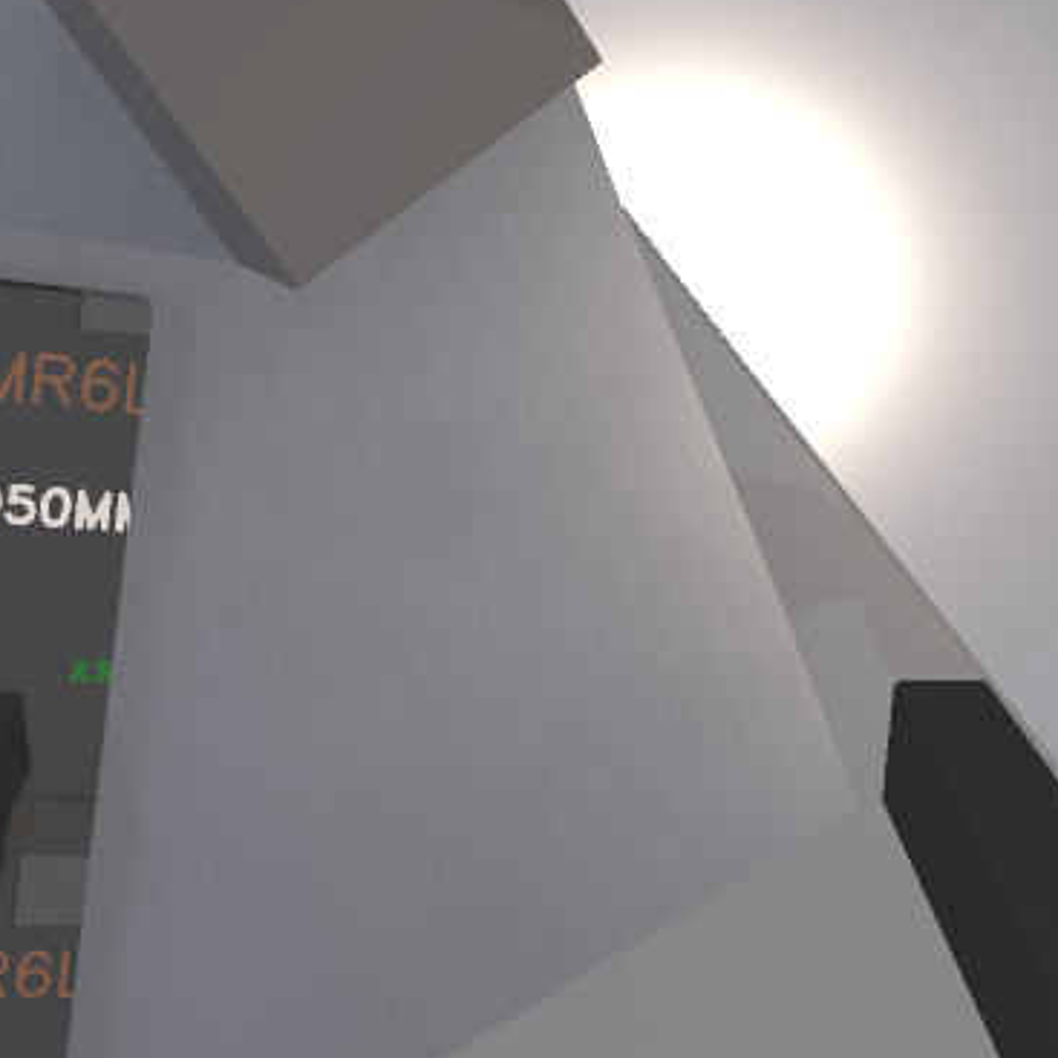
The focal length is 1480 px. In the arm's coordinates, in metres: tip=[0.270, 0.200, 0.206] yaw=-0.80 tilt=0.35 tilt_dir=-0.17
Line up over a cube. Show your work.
Cube: pixel (318, 10)
Spot straight below the gripper: (272, 504)
Gap right in the image ≈ 0.000 m
Gap up in the image ≈ 0.075 m
Image right, in the arm's axes = (cos(yaw), sin(yaw)) = (cos(-0.80), sin(-0.80)) = (0.697, -0.717)
Image up, in the arm's axes = (-sin(yaw), cos(yaw)) = (0.717, 0.697)
Move = gap right * image right + gap up * image up = 0.000 * (0.697, -0.717) + 0.075 * (0.717, 0.697) = (0.054, 0.052) m
New position = tip + move = (0.270, 0.200) + (0.054, 0.052) = (0.324, 0.252) m
Distance to move = sqrt(0.054^2 + 0.052^2) = 0.075 m
Already lined up (within 0.02 m)? 0.075 >= 0.02, so no
